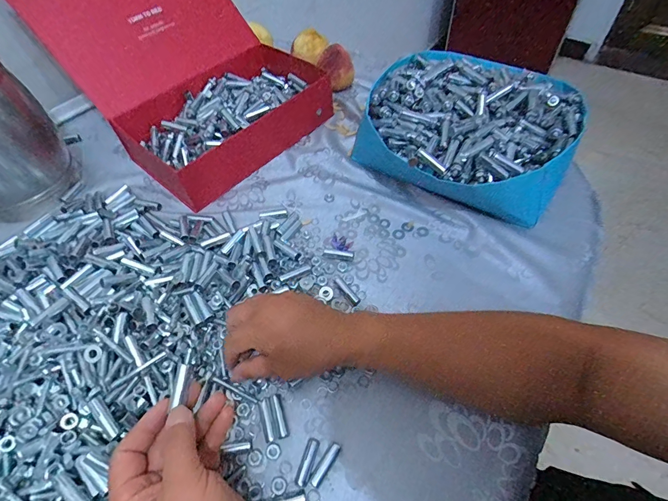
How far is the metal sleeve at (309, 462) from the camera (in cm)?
33.6
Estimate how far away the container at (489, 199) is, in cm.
52.9
